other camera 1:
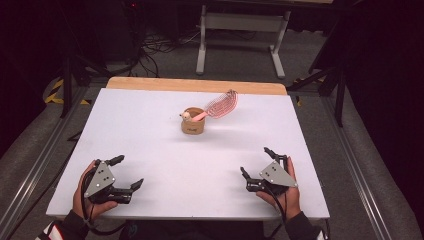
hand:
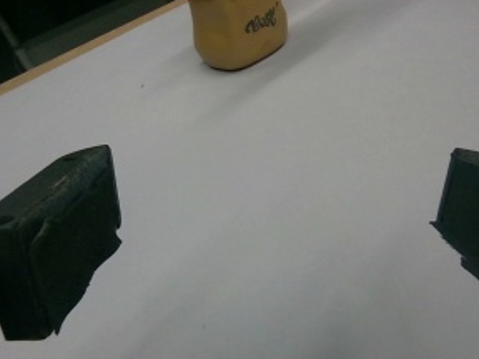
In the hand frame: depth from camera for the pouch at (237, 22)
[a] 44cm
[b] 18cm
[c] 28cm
[c]
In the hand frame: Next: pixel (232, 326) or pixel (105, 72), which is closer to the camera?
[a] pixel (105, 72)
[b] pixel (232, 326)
[b]
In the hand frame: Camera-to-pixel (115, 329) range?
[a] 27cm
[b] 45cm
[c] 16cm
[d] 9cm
[c]
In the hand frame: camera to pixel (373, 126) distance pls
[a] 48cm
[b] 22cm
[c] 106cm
[b]
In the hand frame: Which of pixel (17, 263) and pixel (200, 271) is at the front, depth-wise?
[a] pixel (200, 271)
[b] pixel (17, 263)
[b]
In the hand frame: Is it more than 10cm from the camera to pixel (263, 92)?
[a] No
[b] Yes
[b]
